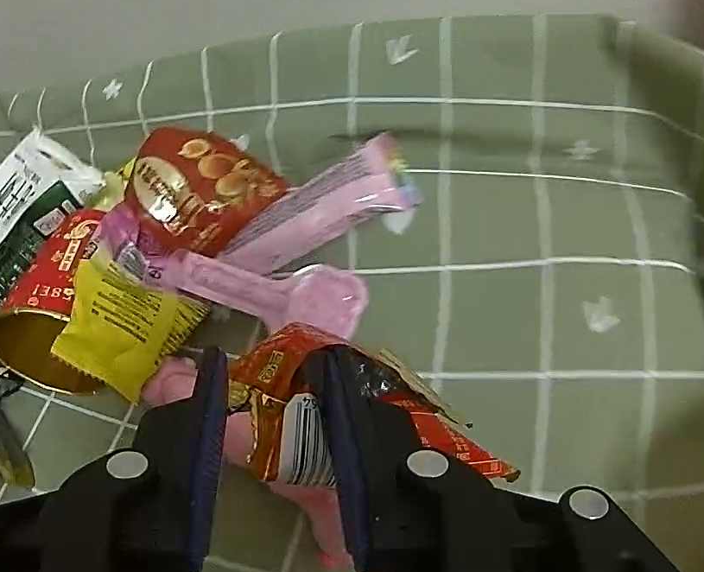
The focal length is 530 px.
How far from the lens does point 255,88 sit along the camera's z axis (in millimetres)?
275

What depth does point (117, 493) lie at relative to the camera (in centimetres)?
6.6

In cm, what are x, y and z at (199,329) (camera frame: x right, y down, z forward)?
(-7.7, 2.3, 26.4)

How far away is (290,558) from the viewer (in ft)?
0.648

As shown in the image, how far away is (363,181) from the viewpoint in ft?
0.828

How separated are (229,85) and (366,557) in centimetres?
27.1

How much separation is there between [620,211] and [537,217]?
0.042 metres

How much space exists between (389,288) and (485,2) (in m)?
0.156

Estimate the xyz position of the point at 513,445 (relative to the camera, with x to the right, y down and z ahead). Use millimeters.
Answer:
(67, 65, 205)

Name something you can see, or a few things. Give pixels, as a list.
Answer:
- crumpled red wrapper (282, 385)

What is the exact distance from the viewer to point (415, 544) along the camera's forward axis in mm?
67

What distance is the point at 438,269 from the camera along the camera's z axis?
0.244 metres

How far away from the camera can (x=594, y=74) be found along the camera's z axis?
0.230m

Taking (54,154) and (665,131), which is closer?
(665,131)

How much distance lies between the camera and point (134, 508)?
0.068 m

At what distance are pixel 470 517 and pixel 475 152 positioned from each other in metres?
0.213

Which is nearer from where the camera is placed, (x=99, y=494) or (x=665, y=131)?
(x=99, y=494)

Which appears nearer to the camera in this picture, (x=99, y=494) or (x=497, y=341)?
(x=99, y=494)
